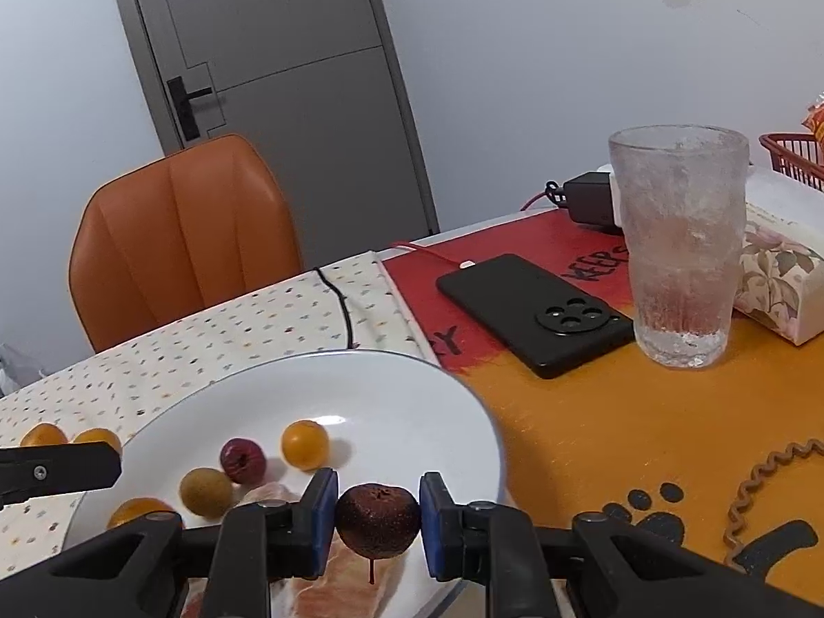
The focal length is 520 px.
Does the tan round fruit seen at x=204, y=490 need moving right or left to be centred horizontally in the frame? right
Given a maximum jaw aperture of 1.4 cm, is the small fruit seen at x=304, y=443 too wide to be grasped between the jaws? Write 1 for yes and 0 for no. 1
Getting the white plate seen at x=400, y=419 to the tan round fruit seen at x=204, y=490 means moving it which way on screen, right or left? left
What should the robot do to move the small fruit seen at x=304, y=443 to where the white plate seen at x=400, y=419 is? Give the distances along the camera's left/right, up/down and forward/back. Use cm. right: 5 cm, up: 1 cm and forward: 0 cm
